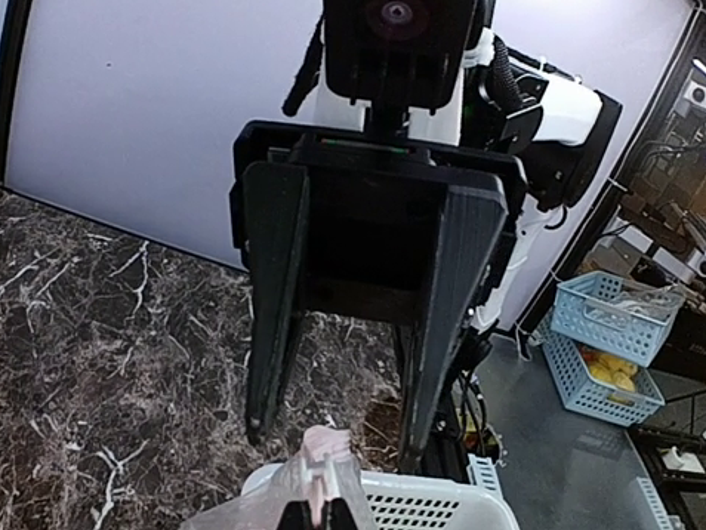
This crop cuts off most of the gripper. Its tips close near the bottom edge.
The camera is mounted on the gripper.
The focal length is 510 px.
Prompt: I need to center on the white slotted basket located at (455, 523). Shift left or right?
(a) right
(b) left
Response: a

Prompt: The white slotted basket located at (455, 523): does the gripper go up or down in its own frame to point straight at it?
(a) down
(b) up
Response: a

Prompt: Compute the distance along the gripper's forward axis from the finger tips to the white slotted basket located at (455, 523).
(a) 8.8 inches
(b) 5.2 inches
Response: a

